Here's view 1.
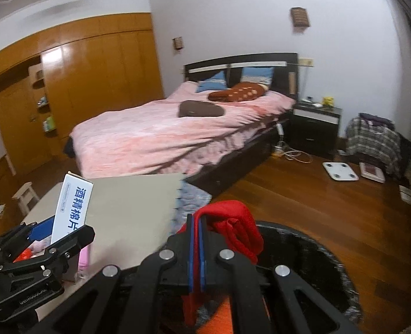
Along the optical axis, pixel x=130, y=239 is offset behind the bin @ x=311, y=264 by 77 mm.
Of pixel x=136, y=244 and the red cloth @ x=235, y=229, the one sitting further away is pixel x=136, y=244.
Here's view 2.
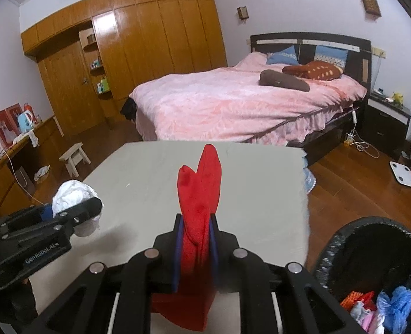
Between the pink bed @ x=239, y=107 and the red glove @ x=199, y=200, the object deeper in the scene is the pink bed.
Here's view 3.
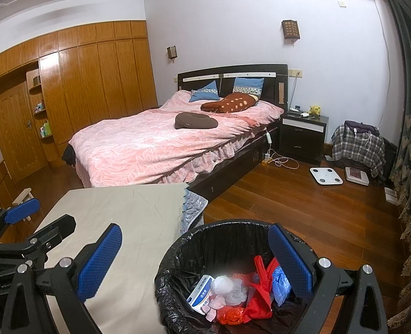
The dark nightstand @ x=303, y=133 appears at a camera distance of 1591 mm.
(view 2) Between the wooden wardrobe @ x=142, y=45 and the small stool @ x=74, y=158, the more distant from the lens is the wooden wardrobe.
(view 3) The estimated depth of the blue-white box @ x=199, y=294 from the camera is 361 mm.
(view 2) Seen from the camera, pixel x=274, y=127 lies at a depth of 754 mm.
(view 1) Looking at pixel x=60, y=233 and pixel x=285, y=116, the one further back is pixel x=285, y=116.
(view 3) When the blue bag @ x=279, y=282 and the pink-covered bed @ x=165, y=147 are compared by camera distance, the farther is the pink-covered bed.
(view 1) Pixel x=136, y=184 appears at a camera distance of 503 mm.
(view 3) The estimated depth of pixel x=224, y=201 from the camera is 1297 mm.
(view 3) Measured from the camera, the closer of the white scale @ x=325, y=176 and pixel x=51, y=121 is the white scale @ x=325, y=176.
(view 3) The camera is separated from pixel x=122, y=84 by 2948 mm.
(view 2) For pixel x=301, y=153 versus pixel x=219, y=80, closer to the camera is pixel x=301, y=153.
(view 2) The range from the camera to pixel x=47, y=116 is 2245 mm.
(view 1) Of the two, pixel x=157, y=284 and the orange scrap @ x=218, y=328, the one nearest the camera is pixel x=157, y=284.
